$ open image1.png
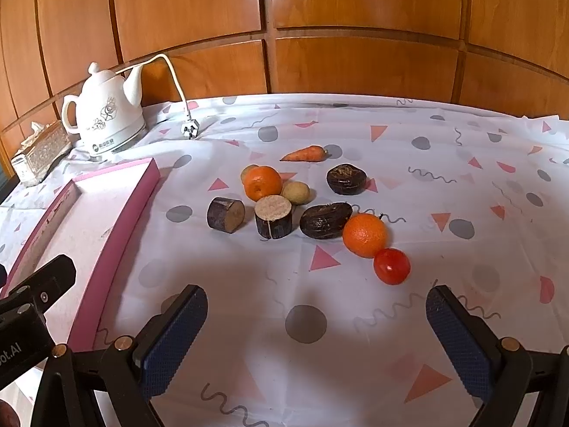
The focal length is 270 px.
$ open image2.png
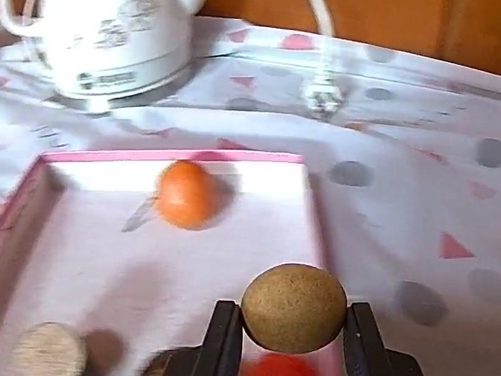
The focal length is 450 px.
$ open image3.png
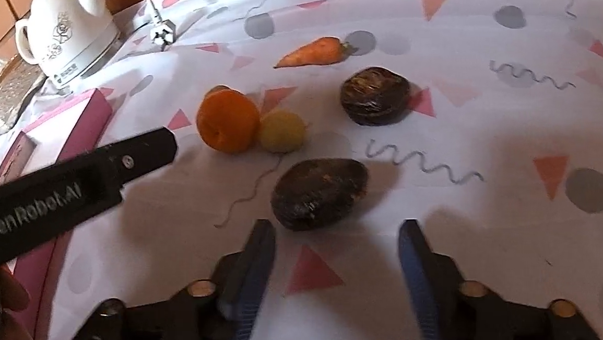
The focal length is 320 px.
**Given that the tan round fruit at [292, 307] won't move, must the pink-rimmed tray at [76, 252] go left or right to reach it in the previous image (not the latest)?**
Right

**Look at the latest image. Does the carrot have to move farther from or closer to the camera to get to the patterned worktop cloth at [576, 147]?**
Closer

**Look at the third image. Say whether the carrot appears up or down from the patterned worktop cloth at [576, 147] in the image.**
Up

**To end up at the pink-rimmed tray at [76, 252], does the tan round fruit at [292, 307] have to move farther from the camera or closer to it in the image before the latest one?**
Farther

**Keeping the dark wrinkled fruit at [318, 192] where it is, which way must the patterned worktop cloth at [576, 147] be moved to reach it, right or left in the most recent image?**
Left

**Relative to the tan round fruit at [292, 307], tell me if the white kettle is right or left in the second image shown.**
Left

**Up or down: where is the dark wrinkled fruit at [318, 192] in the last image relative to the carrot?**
Down

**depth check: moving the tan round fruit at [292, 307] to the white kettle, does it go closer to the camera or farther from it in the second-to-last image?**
Farther

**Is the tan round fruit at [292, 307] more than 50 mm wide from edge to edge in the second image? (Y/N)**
N

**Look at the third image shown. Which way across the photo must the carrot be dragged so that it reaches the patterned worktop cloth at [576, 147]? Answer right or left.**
Right

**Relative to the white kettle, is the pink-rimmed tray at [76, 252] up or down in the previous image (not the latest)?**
Down

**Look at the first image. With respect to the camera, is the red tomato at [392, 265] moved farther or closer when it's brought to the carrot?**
Farther

